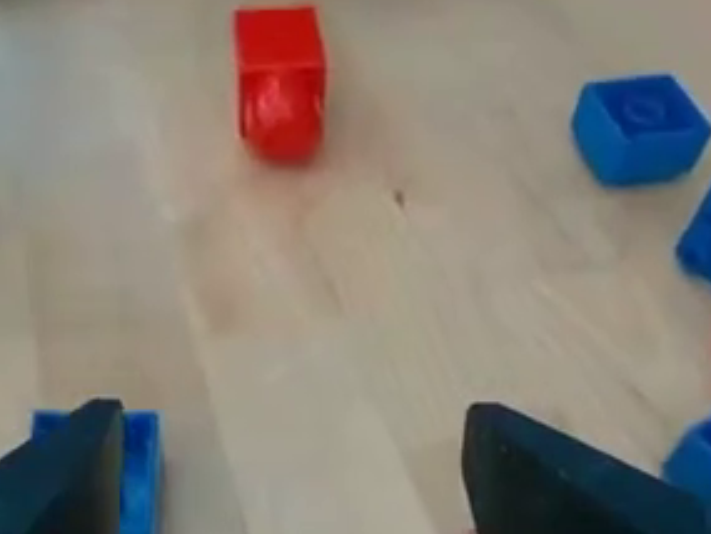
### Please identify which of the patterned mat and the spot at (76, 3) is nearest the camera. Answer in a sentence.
I can't find the patterned mat in this picture.

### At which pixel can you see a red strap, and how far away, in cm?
This photo doesn't show any red strap.

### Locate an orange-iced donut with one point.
I don't see the orange-iced donut anywhere in the frame.

### Can you see a lone red brick?
Yes.

